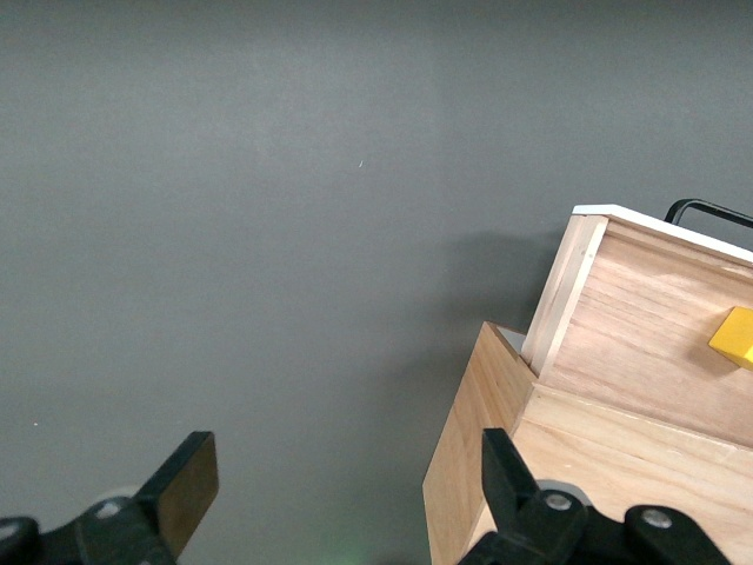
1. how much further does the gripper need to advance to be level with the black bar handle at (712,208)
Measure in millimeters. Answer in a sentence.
Counting only the direction the gripper points, the black bar handle at (712,208) is ahead of the jaw tips by 272 mm.
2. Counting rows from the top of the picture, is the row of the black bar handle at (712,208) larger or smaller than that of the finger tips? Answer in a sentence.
The row number is smaller for the black bar handle at (712,208).
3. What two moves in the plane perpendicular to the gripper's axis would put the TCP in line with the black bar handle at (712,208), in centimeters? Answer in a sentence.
Aligning the claw with the black bar handle at (712,208) in the tool frame takes 32.2 cm to the right and 11.3 cm up.
